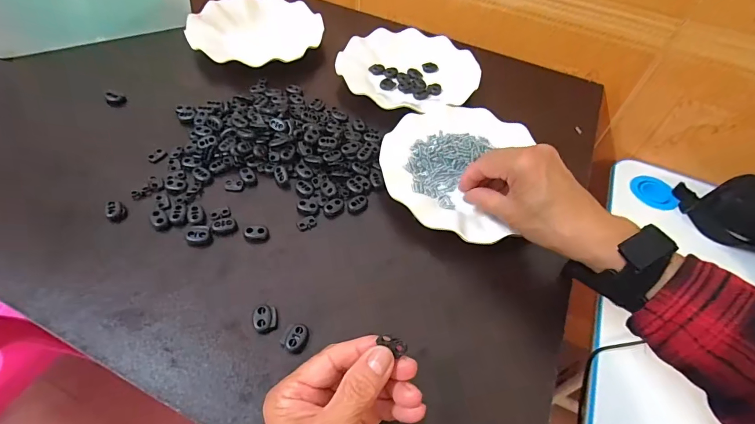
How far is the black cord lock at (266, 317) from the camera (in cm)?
30.1
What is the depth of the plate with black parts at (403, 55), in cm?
52.1
